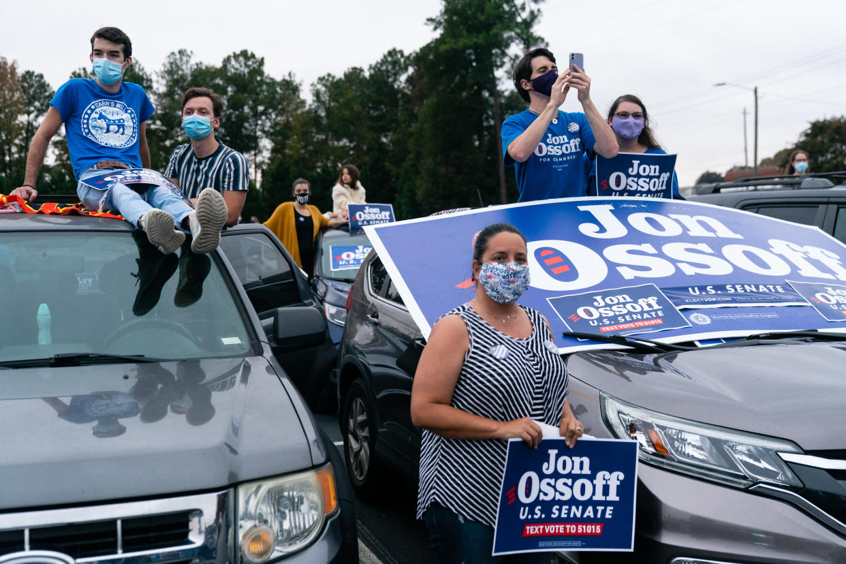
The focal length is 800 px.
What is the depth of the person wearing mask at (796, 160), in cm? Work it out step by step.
Opposite edges: (797, 149), (797, 175)
Real size ~ 31.9 cm
Apparent size = 175 - 149 = 26 px
Depth = focal length * real size / apparent size = 800 * 31.9 / 26 = 981.5 cm
